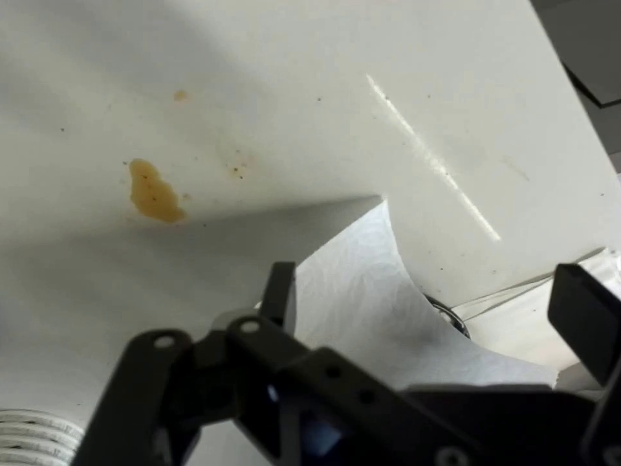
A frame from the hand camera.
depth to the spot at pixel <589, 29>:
0.39 m
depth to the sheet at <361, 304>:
0.28 m
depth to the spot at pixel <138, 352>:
0.10 m
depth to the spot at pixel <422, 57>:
0.21 m
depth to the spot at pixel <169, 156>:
0.23 m
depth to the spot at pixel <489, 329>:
0.34 m
